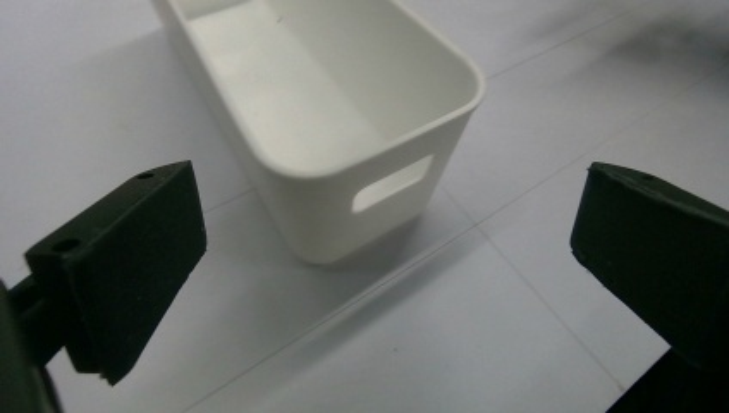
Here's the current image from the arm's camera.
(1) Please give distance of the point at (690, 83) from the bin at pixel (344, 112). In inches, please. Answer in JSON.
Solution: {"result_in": 11.2}
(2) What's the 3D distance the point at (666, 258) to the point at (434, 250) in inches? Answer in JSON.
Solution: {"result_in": 5.8}
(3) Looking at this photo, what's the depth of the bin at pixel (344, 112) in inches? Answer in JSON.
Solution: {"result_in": 10.3}
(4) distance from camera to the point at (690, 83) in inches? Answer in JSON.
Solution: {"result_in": 11.9}
